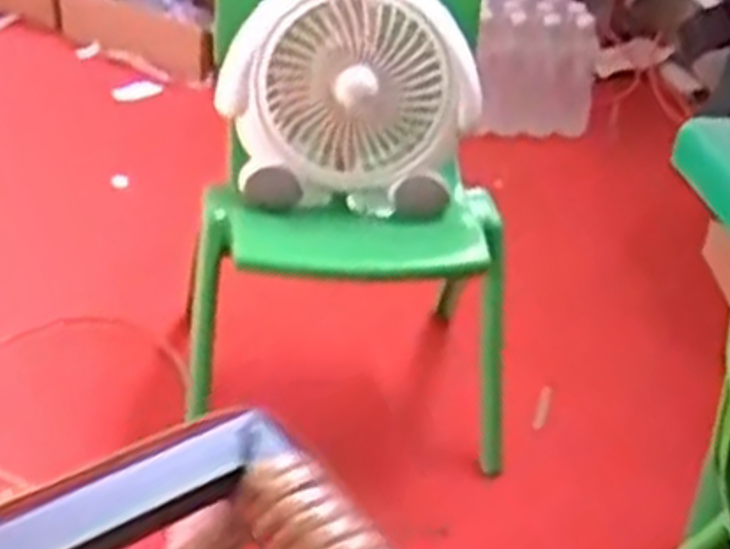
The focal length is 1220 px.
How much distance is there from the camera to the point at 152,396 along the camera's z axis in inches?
58.71

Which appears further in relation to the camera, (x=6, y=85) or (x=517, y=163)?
(x=6, y=85)

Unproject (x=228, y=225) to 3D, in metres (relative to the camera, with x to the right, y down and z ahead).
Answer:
(-0.140, -0.051, 1.271)

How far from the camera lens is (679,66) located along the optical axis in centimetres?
252.8

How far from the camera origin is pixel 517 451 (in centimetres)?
135.2

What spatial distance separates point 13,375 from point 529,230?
85.3cm

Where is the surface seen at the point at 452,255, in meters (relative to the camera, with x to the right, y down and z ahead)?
(0.097, -0.022, 1.356)

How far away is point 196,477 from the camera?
0.33m

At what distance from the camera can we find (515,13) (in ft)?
7.10

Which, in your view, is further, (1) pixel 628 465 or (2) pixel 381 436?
(2) pixel 381 436

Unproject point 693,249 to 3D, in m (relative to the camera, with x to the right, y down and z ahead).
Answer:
(0.517, -0.039, 1.897)

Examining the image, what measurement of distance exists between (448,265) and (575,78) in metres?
0.94

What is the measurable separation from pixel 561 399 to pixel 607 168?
2.198 ft

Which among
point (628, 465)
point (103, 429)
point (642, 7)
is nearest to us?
point (628, 465)

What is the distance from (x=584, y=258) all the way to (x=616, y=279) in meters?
0.08

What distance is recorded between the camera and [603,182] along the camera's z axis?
2.04 metres

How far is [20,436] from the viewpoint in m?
1.38

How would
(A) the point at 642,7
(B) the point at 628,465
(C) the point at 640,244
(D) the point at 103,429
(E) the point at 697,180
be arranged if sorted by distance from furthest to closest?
1. (A) the point at 642,7
2. (C) the point at 640,244
3. (D) the point at 103,429
4. (B) the point at 628,465
5. (E) the point at 697,180

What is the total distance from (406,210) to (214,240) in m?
0.20

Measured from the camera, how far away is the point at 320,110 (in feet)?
4.41

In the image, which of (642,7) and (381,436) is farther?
(642,7)

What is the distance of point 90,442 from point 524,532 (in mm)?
499

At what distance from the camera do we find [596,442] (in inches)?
51.96
